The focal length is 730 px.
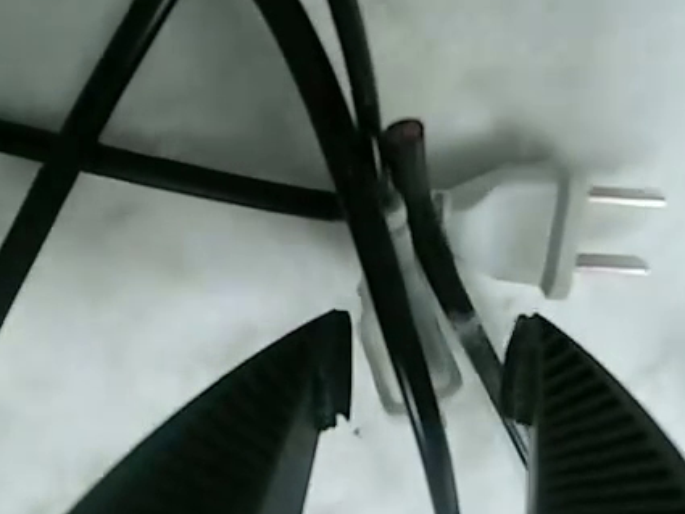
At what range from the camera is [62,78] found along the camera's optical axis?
12.5 cm

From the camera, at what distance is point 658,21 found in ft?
0.412

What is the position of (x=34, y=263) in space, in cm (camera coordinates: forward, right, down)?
(13.8, -5.6, 0.1)

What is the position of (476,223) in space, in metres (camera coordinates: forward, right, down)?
(0.128, 0.024, -0.006)

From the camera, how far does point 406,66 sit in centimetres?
12.7

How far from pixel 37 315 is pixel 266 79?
0.205ft

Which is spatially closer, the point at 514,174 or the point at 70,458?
the point at 514,174

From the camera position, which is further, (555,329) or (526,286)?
(526,286)

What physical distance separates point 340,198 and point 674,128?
64 mm

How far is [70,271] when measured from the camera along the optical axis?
0.455 ft

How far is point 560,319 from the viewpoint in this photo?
14.7 cm

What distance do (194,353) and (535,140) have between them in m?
0.077

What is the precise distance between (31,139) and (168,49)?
0.091 feet

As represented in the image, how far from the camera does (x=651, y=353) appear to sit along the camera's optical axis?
0.151 meters

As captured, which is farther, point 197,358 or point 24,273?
point 197,358

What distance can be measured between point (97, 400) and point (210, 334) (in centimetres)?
2.7

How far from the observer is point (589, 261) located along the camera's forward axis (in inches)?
5.55

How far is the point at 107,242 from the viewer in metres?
0.137

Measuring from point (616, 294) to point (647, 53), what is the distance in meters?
0.047

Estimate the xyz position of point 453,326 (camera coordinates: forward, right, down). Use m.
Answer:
(0.139, 0.021, 0.013)

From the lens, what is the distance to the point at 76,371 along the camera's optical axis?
0.147m
